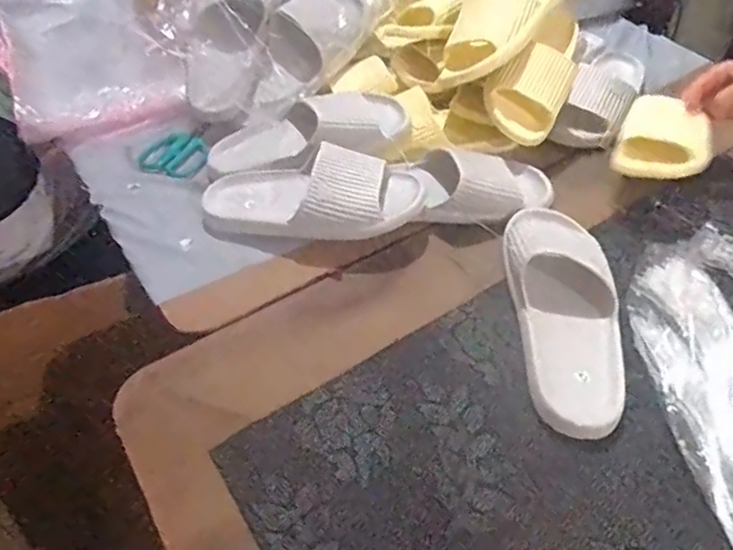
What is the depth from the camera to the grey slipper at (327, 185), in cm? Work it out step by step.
Edges: (204, 192), (425, 192)
Physical size across the line of sight ≈ 25.9 cm
Size in the image = 425 − 204 = 221 px
Focal length ≈ 620 px
Distance = focal length × physical size / size in the image = 620 × 25.9 / 221 = 72.7 cm
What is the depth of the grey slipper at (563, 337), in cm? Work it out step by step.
Edges: (543, 207), (592, 439)
Physical size across the line of sight ≈ 24.2 cm
Size in the image = √((592 − 543)² + (439 − 207)²) = 237 px
Distance = focal length × physical size / size in the image = 620 × 24.2 / 237 = 63.3 cm
